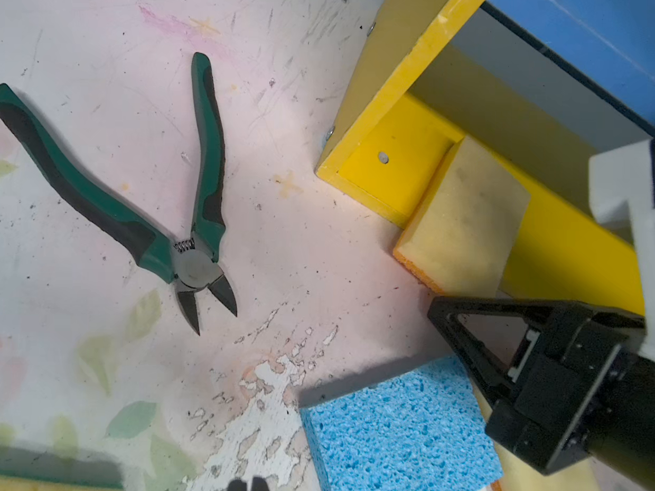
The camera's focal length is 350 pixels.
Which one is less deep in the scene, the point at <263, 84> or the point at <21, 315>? point at <21, 315>
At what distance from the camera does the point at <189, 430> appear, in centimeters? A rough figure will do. 18
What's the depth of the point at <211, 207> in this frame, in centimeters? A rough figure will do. 21
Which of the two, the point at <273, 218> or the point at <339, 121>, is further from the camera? point at <339, 121>
